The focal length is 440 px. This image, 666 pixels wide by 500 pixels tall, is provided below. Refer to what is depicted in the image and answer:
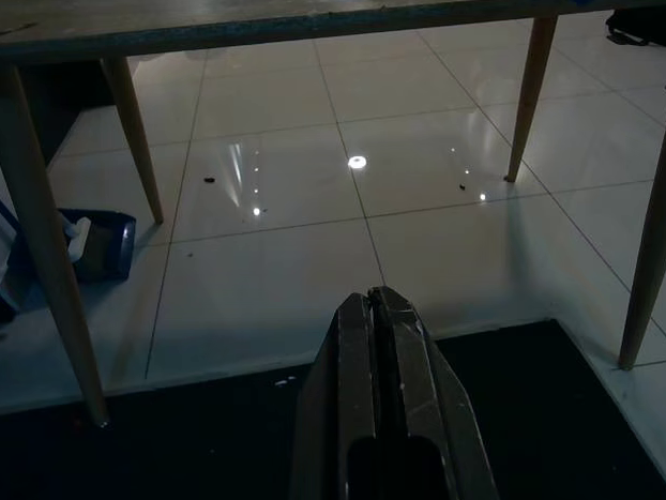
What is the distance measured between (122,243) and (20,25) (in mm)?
845

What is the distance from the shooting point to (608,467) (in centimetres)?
75.1

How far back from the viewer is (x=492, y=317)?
98.3cm

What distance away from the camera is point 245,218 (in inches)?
50.24

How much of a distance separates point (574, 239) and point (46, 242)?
1.160 m

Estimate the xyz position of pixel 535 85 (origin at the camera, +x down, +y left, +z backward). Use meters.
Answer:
(-0.392, -0.483, -1.030)

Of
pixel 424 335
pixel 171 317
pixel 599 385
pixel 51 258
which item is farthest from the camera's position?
pixel 171 317

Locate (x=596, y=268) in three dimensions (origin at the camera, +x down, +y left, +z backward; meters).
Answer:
(0.045, -0.652, -1.067)

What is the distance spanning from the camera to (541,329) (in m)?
0.952

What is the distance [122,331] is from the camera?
1.019 metres

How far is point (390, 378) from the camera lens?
0.076 meters

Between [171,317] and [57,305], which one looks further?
[171,317]

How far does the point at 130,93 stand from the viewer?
36.64 inches

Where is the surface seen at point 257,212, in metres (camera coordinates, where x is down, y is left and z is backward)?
(-0.110, 0.218, -1.293)

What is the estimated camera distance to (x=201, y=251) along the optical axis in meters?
1.192

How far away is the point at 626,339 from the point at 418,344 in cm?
94.3

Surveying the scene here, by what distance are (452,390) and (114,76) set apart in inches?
39.67

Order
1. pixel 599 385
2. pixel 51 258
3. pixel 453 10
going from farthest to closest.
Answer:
1. pixel 599 385
2. pixel 51 258
3. pixel 453 10

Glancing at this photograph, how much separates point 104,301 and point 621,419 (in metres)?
1.150

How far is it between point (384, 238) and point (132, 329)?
2.171ft

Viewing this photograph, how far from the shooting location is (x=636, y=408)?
81.9cm

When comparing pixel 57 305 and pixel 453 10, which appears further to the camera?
pixel 57 305
